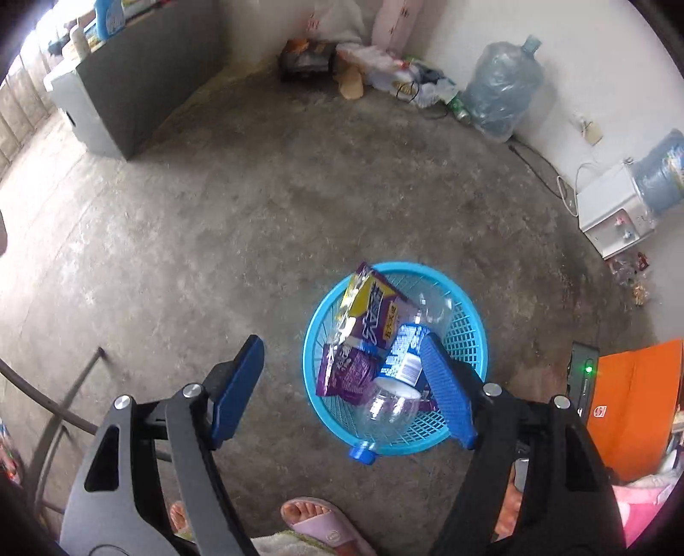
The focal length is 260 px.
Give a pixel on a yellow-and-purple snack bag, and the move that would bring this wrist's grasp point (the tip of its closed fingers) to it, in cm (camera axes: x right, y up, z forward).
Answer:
[376, 308], offset (4.2, -1.0, 19.7)

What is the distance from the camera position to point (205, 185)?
0.577 metres

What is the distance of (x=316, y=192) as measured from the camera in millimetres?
614

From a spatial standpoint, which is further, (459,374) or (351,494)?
(351,494)

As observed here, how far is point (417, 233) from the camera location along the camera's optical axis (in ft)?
2.046

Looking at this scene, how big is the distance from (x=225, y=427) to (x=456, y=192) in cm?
78.0

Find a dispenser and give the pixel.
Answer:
[616, 205]

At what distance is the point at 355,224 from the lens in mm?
603

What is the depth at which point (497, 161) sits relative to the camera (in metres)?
0.793

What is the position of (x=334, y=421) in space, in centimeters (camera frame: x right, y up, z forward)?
(-1.1, -17.3, 27.2)

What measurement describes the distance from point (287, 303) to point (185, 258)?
10.27 inches

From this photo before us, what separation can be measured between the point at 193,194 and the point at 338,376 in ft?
1.847

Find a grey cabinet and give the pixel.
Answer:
(128,99)

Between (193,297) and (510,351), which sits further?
(510,351)

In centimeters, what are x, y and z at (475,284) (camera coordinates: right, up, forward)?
(33.4, -3.0, 60.7)

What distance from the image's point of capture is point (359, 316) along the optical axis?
308mm

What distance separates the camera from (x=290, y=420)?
0.451 meters

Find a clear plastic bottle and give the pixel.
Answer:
[402, 355]

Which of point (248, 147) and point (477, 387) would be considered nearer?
point (477, 387)

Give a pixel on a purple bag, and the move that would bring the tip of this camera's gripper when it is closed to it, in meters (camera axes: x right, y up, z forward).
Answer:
[355, 372], offset (0.014, -0.085, 0.168)

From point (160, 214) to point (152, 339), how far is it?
0.307 metres

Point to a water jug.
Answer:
[500, 90]

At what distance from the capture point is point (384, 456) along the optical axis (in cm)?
45.1
